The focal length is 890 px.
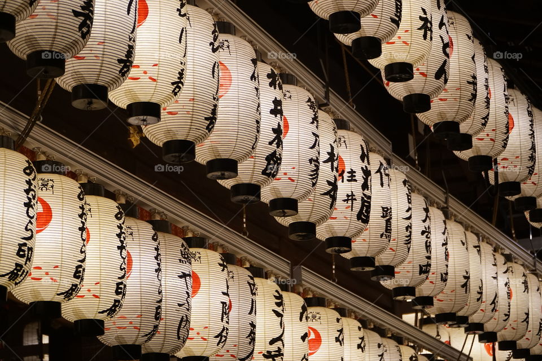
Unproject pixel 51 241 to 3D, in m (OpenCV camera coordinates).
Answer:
(-0.92, 0.26, 3.73)

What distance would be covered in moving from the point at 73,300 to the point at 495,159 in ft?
15.1

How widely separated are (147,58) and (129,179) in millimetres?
1257

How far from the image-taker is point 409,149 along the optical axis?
9.27 meters

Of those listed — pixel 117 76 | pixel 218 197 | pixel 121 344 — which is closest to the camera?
pixel 117 76

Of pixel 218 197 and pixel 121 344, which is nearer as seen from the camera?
pixel 121 344

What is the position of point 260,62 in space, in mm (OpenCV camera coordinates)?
(-58, -653, 4938)

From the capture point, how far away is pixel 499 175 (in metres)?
7.72

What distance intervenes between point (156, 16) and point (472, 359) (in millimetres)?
6978

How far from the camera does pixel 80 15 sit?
3.21 metres

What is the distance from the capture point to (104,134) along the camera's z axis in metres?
5.68

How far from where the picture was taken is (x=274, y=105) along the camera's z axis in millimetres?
4809

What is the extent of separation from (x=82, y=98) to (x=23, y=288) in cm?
84

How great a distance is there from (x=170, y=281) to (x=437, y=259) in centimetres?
290

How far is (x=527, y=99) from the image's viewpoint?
8.12 meters

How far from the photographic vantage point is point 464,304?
288 inches

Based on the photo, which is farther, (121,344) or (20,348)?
(20,348)

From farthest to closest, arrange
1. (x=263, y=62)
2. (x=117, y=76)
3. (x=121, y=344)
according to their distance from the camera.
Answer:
(x=263, y=62) > (x=121, y=344) > (x=117, y=76)

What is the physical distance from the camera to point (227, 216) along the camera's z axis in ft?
22.0

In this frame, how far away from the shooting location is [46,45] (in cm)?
322

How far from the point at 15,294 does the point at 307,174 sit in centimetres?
183

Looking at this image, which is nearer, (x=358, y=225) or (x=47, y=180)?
(x=47, y=180)

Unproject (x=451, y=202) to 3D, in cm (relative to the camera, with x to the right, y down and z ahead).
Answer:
(169, 20, 830)
